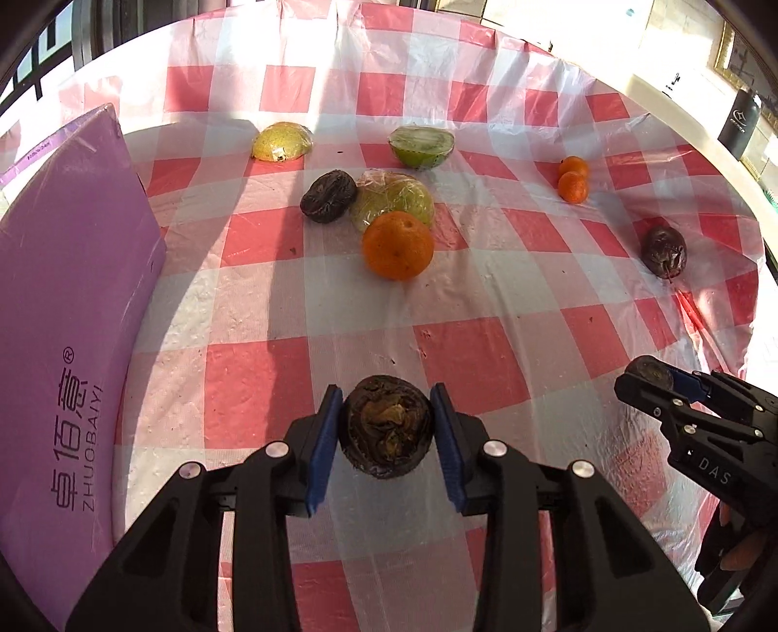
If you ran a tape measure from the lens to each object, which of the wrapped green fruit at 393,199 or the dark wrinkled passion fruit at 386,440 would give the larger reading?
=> the wrapped green fruit
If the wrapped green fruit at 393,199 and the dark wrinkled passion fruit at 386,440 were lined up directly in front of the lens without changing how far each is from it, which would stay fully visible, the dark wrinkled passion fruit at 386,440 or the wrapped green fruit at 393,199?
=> the dark wrinkled passion fruit
